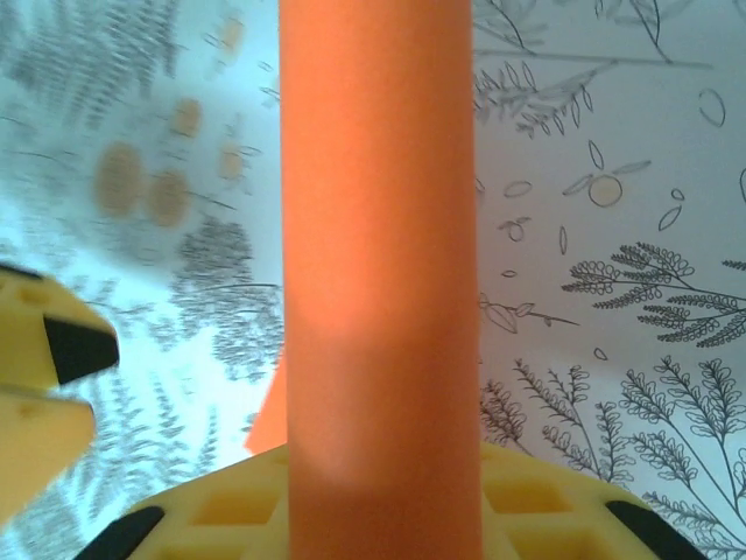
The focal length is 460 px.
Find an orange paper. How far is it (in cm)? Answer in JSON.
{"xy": [381, 321], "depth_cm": 4.8}
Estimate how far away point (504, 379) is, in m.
0.15
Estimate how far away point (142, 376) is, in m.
0.23
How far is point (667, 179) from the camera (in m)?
0.13
